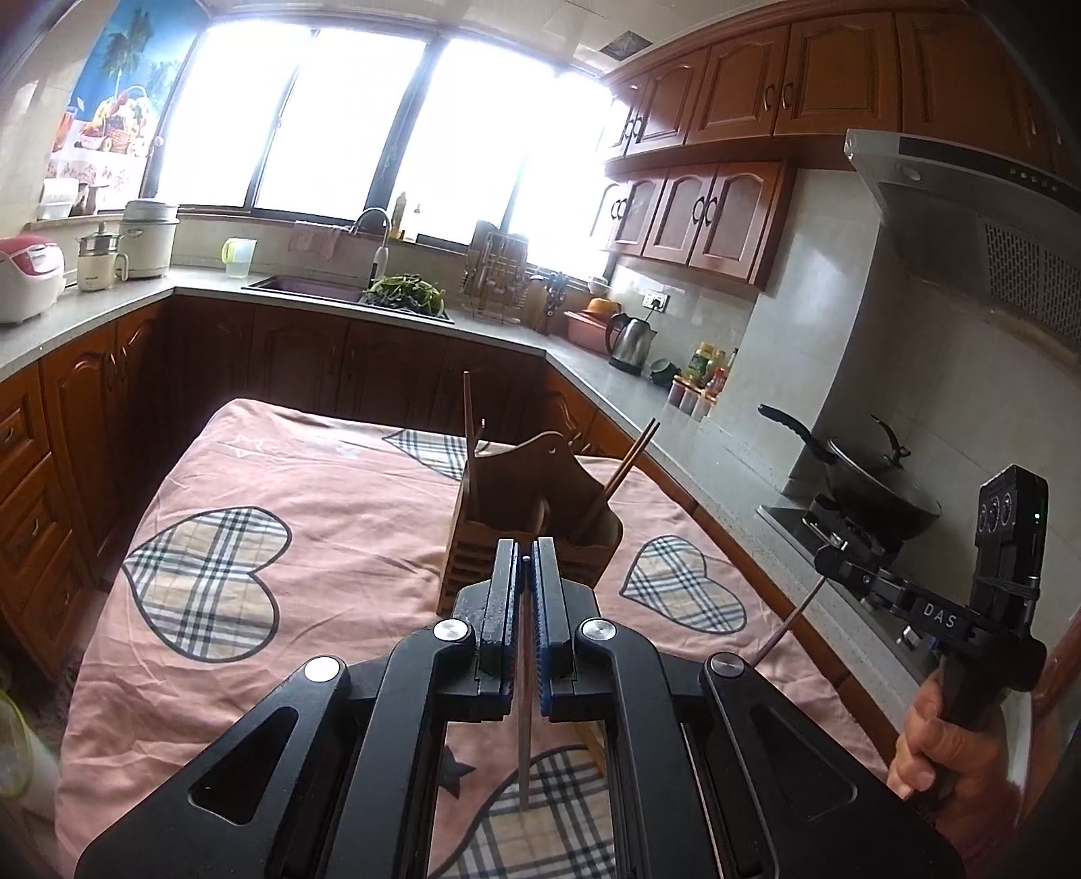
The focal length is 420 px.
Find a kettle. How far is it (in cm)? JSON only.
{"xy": [632, 343], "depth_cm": 163.9}
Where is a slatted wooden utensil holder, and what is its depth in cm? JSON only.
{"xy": [523, 492], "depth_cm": 39.4}
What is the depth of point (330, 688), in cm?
5.7
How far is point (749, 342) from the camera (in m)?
1.04
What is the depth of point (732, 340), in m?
1.37
